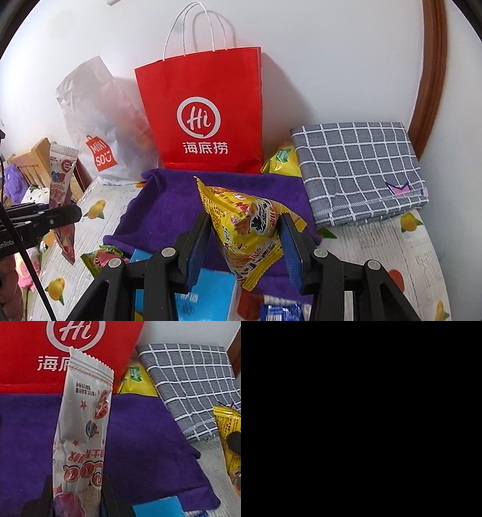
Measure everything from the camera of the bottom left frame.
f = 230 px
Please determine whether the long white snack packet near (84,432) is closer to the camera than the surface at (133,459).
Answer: Yes
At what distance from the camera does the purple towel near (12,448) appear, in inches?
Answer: Approximately 12.0 inches.
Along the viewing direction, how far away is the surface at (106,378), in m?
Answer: Maybe 0.101 metres.
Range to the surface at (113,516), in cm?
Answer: The surface at (113,516) sits about 8.1 centimetres away.
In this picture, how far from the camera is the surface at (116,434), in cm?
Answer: 39.8 centimetres.
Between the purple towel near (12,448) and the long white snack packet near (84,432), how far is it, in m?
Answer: About 0.262 metres.
